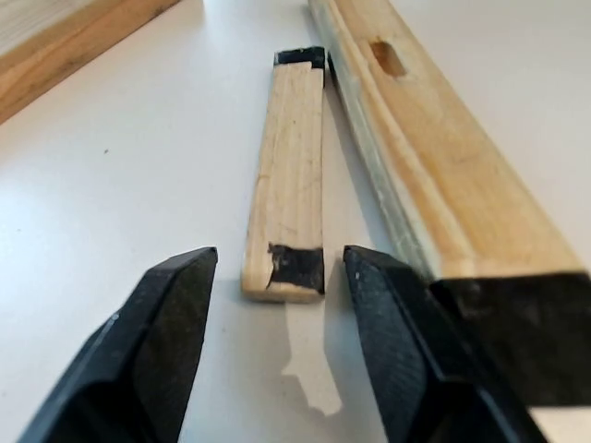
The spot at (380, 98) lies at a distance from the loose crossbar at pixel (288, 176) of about 4.9 cm.
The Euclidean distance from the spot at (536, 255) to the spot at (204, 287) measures 9.3 cm.
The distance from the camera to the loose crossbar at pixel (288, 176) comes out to 11.3 cm.
